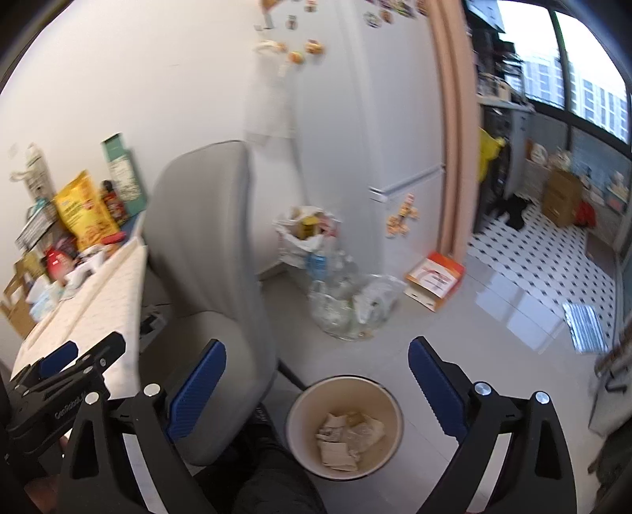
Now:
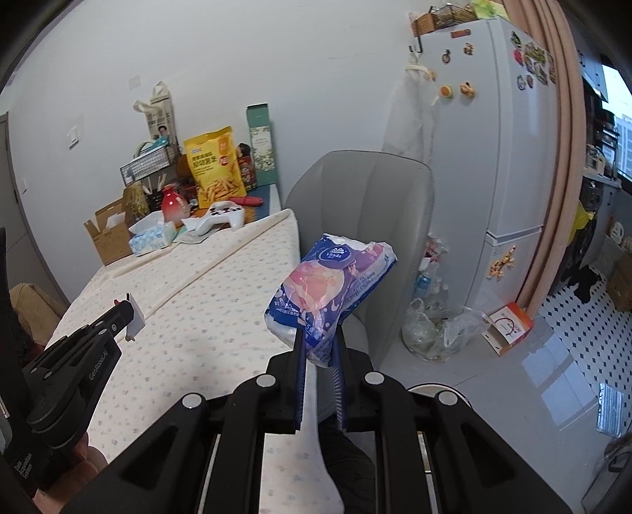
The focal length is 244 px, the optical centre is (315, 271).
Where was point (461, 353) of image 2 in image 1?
[389, 322]
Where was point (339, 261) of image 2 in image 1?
moved
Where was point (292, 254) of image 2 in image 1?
[133, 284]
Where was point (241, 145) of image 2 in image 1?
[105, 183]
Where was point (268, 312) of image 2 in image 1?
moved
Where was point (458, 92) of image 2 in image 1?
[306, 54]
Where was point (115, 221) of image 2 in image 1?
[17, 296]
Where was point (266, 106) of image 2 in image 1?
[118, 135]
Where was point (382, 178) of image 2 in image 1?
[207, 173]
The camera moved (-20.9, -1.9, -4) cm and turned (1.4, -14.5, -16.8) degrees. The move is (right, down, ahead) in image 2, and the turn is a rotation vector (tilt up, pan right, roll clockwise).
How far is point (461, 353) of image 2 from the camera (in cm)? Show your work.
Match in image 1: (389, 322)
Lens distortion: too large to triangulate
Estimated depth ~ 98.8 cm
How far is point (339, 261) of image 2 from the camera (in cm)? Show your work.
Match in image 1: it moved, so can't triangulate
Estimated depth ~ 13.2 cm
